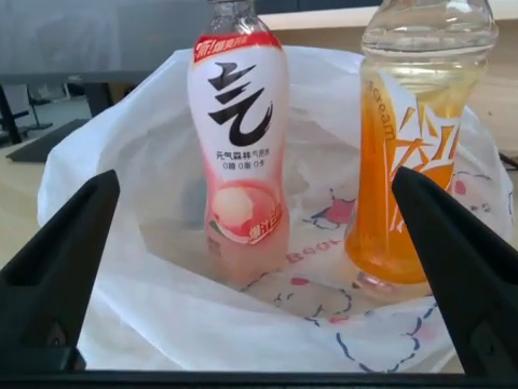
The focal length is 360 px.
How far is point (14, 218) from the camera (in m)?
0.406
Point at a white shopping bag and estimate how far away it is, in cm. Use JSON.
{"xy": [173, 320], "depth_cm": 19.8}
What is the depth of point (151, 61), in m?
0.499
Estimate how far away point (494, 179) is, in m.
0.255
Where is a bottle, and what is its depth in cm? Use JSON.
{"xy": [237, 74], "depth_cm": 20.1}
